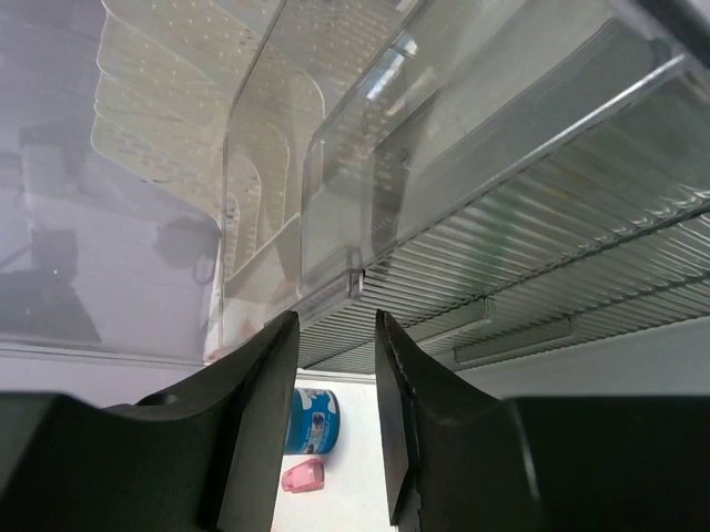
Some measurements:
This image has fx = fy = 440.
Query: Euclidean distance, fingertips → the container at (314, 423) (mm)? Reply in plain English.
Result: Distance is 296 millimeters.
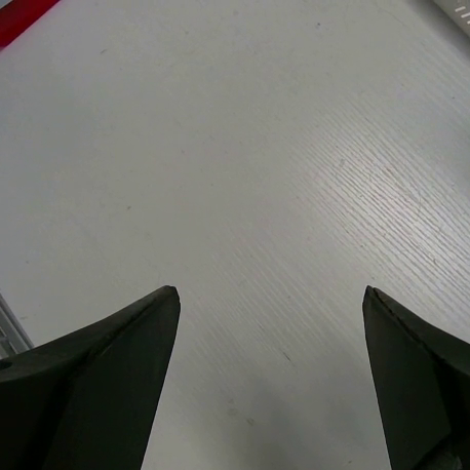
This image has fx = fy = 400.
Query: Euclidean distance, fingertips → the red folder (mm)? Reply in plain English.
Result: Distance is 398 millimeters.
